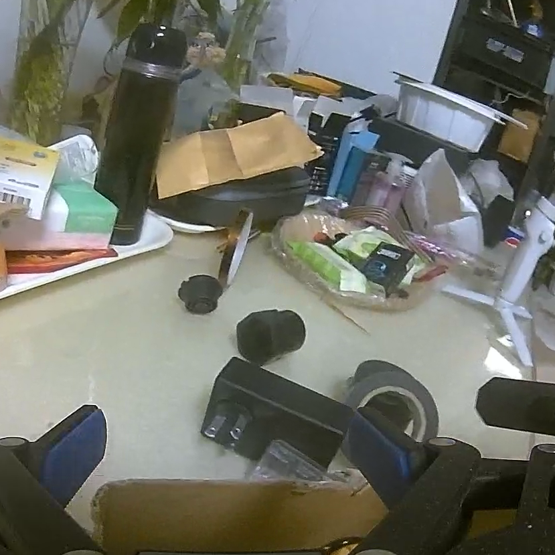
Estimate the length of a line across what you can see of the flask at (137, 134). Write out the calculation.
Real size ≈ 6.3 cm
Edges: (105, 127), (163, 141)
Size in the image = sqrt((163 - 105)^2 + (141 - 127)^2) = 60 px
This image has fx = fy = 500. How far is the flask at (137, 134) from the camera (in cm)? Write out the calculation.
Depth = focal length * real size / size in the image = 500 * 6.3 / 60 = 52.5 cm
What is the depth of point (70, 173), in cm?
50.4
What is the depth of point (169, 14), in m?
0.639
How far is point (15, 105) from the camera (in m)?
0.508
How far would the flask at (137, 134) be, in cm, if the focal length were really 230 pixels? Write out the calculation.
Depth = focal length * real size / size in the image = 230 * 6.3 / 60 = 24.1 cm
